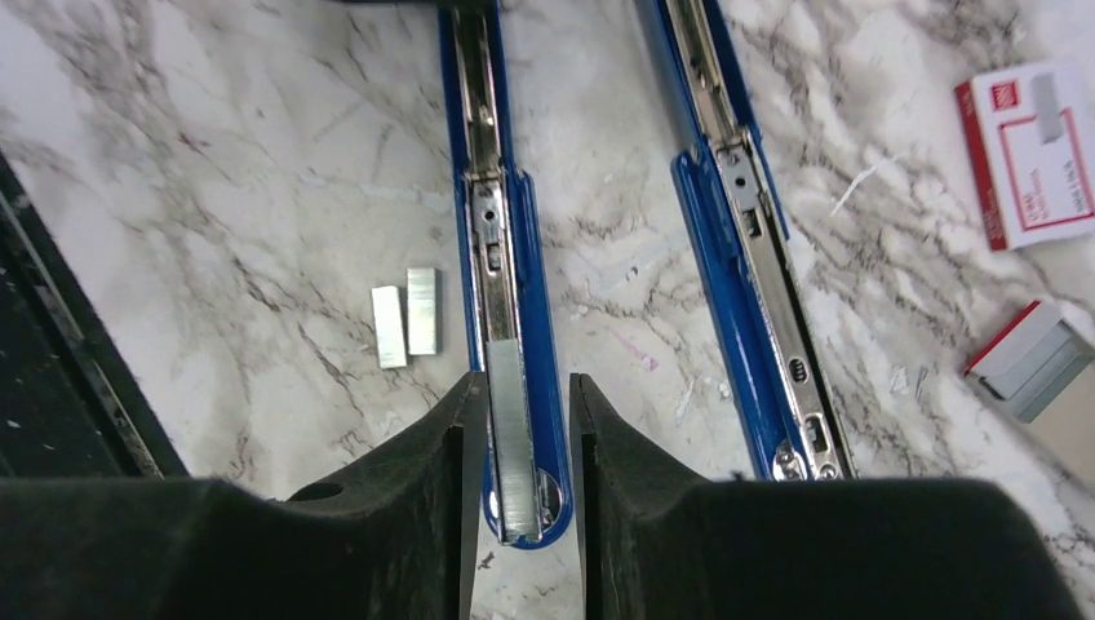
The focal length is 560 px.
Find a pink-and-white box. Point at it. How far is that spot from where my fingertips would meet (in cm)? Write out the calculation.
Where the fingertips would meet: pixel (530, 384), depth ≈ 14.9 cm
Pink-and-white box: pixel (1020, 102), depth ≈ 21.3 cm
Forward = object depth - fingertip depth = 21.3 - 14.9 = 6.4 cm
Right of the fingertips ≈ 18.6 cm
Down from the fingertips ≈ -10.0 cm
Straight-line distance = √(forward² + right² + down²) = √(6.4² + 18.6² + (-10.0)²) = 22.1 cm
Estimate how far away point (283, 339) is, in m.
0.24
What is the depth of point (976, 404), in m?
0.22
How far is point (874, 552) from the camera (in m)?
0.03
